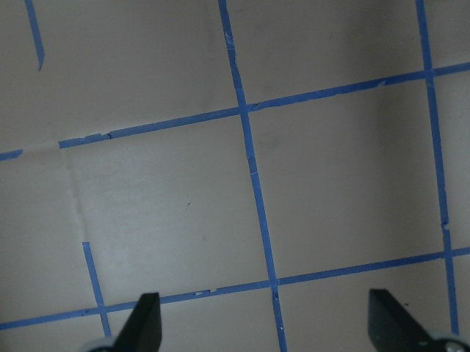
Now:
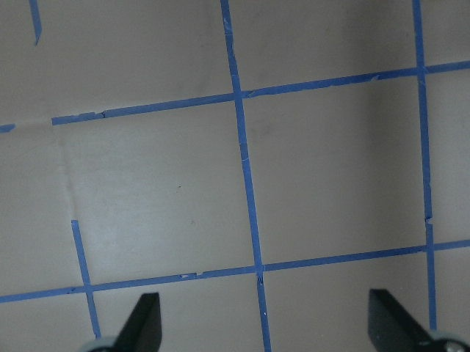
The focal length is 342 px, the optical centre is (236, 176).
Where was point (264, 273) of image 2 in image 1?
[279, 287]
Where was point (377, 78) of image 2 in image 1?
[384, 83]
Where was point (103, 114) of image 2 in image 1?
[110, 135]
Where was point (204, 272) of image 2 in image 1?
[218, 288]
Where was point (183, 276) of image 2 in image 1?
[197, 294]
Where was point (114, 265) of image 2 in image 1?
[127, 285]
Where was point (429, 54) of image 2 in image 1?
[436, 56]
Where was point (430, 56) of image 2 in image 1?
[438, 58]
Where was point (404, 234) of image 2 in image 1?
[420, 241]
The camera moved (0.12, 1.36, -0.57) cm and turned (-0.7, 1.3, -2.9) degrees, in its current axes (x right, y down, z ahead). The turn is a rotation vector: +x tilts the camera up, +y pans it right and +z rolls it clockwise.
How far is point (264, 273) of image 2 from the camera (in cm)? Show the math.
Same point in image 1: (279, 287)
Lens distortion: small
With the camera's turn undone = (279, 287) rotated by (0.7, -1.3, 2.9) degrees = (265, 284)
Disparity in y = 284 - 273 = 11 px
Pixels from centre = 284 - 176 = 108 px
Depth = (focal length × move down - pixels from centre × move ahead) / disparity = (342 × 1.36 - 108 × (-0.57)) / 11 = (465.12 - (-61.56)) / 11 = 526.68 / 11 = 47.9 cm
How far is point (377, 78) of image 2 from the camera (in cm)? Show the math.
Same point in image 1: (384, 83)
Lens distortion: small
With the camera's turn undone = (384, 83) rotated by (0.7, -1.3, 2.9) degrees = (380, 87)
Disparity in y = 87 - 78 = 9 px, too small to triangulate
Estimated depth ≈ 43.9 cm
